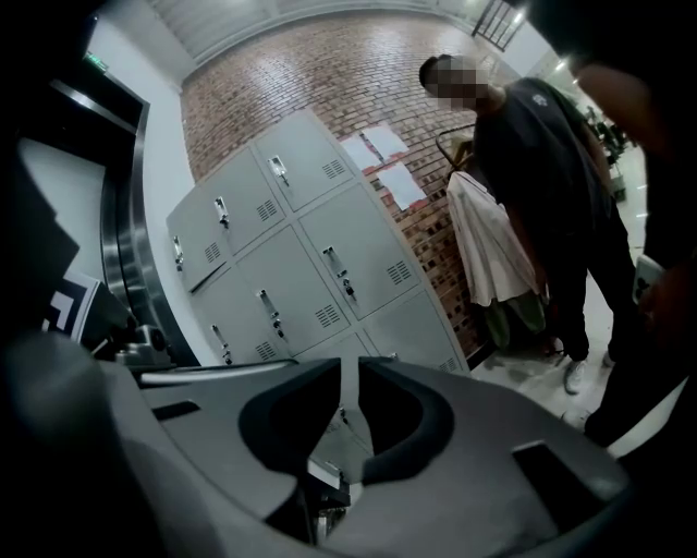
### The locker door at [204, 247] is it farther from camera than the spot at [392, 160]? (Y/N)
N.

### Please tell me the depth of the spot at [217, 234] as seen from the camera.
54.1 centimetres.

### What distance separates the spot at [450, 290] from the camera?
97.1 centimetres.

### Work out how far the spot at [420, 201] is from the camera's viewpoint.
94.5 centimetres.

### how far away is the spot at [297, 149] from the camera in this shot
53.0 centimetres.

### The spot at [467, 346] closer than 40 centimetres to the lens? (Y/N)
N.

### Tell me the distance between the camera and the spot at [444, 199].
94.5 centimetres.

